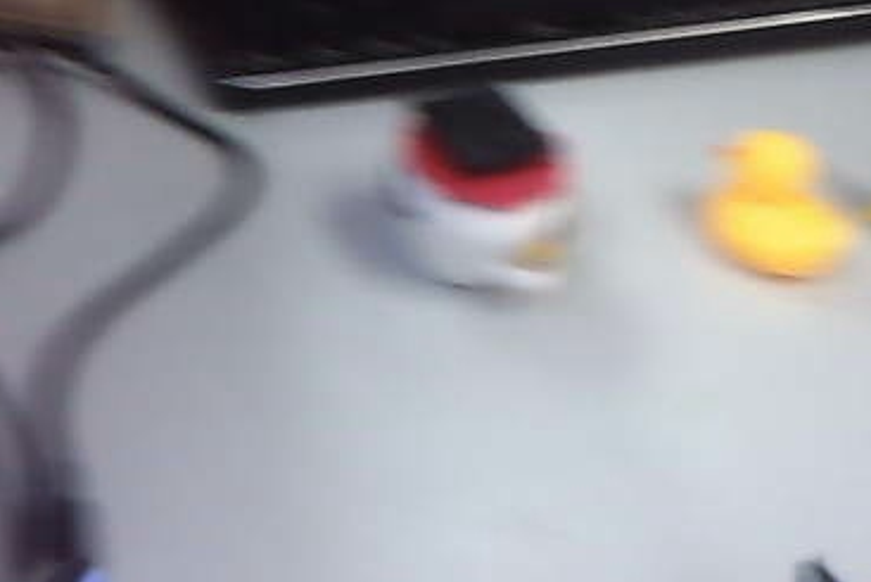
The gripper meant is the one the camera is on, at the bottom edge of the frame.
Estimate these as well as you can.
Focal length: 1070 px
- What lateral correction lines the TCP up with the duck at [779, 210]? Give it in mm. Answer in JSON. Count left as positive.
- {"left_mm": -88}
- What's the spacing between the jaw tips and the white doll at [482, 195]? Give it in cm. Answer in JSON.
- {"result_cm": 22.1}
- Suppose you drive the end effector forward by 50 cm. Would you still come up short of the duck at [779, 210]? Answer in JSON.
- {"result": false}
